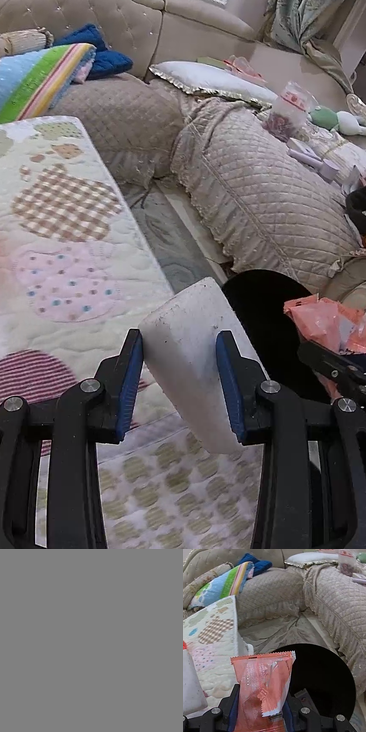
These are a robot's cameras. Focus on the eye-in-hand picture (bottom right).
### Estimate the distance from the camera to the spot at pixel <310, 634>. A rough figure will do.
Approximately 93 centimeters.

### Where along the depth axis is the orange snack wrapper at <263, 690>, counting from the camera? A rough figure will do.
Approximately 9 centimeters.

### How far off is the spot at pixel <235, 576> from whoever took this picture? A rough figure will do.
Approximately 91 centimeters.

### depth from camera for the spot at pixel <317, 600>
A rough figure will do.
Approximately 89 centimeters.

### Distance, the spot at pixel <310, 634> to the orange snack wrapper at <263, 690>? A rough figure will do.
Approximately 89 centimeters.

